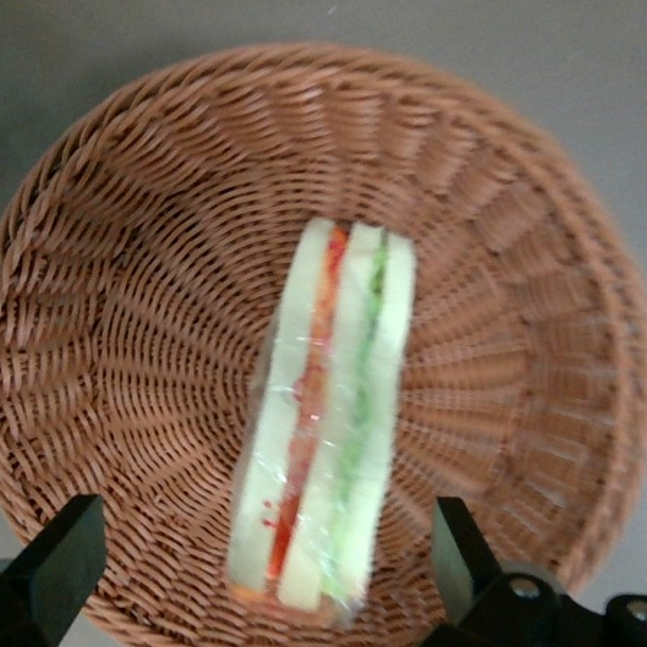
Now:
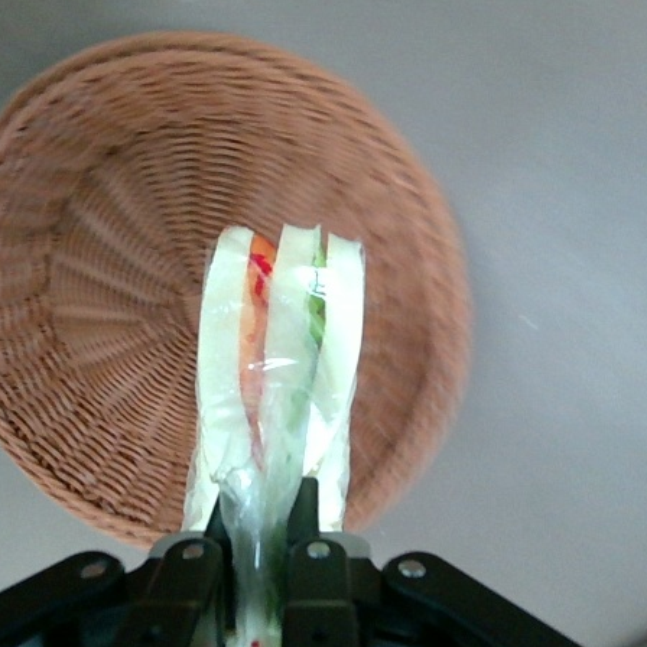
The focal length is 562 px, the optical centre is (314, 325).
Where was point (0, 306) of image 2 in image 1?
[38, 352]
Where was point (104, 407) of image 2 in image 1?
[145, 484]
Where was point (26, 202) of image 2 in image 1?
[93, 227]
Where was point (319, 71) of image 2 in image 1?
[510, 123]
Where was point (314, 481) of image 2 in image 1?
moved
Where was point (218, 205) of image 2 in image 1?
hidden
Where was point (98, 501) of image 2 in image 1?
[131, 610]
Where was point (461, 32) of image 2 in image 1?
[641, 100]
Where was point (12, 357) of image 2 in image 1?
[42, 416]
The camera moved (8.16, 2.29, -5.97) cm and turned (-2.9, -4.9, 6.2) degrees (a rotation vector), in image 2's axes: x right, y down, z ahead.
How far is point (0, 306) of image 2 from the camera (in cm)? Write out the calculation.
In image 1: (38, 352)
Lens distortion: small
With the camera's turn undone = (38, 352) rotated by (2.9, 4.9, -6.2) degrees = (99, 349)
Disparity in x = 99 - 0 = 99 px
Pixels from centre = 99 - 314 = -215 px
Depth = (focal length · move right - pixels from centre · move ahead) / disparity = (562 · 8.16 - (-215) · (-5.97)) / 99 = (4585.92 - 1283.55) / 99 = 3302.37 / 99 = 33.4 cm
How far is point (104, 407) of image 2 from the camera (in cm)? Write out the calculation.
In image 1: (145, 484)
Lens distortion: small
With the camera's turn undone = (145, 484) rotated by (2.9, 4.9, -6.2) degrees = (214, 465)
Disparity in x = 214 - 104 = 110 px
Pixels from centre = 214 - 314 = -100 px
Depth = (focal length · move right - pixels from centre · move ahead) / disparity = (562 · 8.16 - (-100) · (-5.97)) / 110 = (4585.92 - 597) / 110 = 3988.92 / 110 = 36.3 cm
